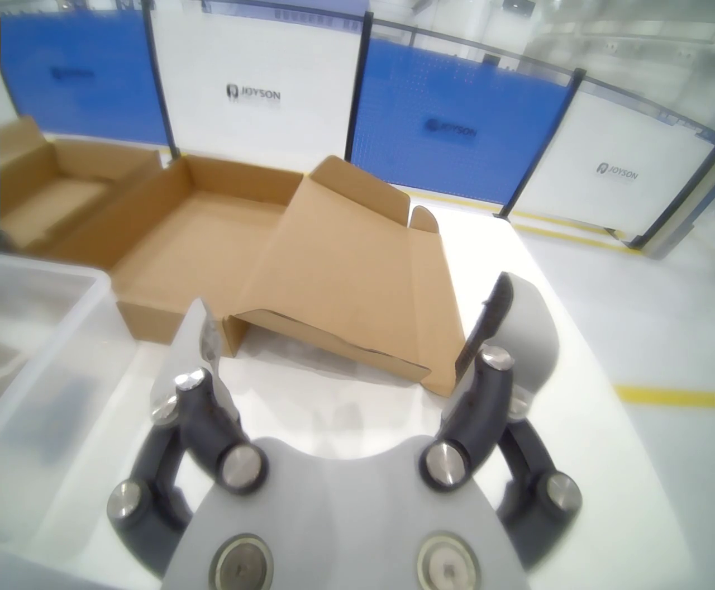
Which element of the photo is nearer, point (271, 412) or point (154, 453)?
point (154, 453)

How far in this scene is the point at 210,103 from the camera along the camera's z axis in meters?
2.048

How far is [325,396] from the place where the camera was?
271 millimetres

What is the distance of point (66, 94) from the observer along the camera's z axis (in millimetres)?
1988

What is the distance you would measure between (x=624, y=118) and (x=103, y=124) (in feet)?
14.198

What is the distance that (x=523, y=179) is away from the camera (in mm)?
2318

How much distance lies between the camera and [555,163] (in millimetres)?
2211

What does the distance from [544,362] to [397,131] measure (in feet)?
7.833

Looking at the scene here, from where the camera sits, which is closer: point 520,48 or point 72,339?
point 72,339

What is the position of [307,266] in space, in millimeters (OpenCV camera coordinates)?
(-48, -22, 324)

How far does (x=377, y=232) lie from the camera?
0.443 m

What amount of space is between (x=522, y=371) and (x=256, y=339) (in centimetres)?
28.0

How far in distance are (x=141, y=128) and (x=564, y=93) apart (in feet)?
11.152

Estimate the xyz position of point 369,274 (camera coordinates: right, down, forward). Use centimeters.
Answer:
(2.9, -1.4, 36.4)

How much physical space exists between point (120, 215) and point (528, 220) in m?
3.102

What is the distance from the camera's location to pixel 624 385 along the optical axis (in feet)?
4.588

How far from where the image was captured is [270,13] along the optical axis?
1654mm

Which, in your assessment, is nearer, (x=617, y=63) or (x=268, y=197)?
(x=268, y=197)

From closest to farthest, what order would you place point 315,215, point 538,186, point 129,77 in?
point 315,215, point 129,77, point 538,186

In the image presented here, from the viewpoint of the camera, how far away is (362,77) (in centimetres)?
185.7

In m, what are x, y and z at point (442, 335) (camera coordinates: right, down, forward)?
(0.121, 0.064, 0.340)

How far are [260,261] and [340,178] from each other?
24.2 centimetres

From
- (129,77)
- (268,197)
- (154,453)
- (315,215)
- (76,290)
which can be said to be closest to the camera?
(154,453)
